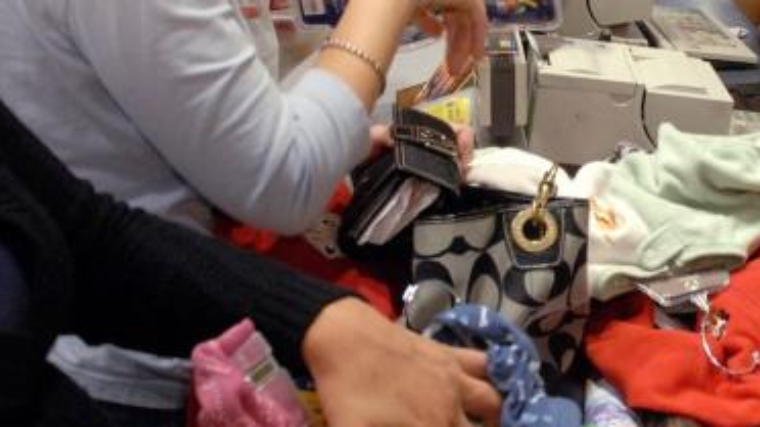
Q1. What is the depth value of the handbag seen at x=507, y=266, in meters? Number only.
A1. 1.78

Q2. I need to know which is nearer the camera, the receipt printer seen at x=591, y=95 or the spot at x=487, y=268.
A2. spot at x=487, y=268

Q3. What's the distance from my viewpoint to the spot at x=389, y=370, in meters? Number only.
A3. 1.45

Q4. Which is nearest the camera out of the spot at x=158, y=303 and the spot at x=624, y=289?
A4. spot at x=158, y=303

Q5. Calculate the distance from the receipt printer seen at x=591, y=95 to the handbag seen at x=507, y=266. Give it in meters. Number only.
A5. 0.41

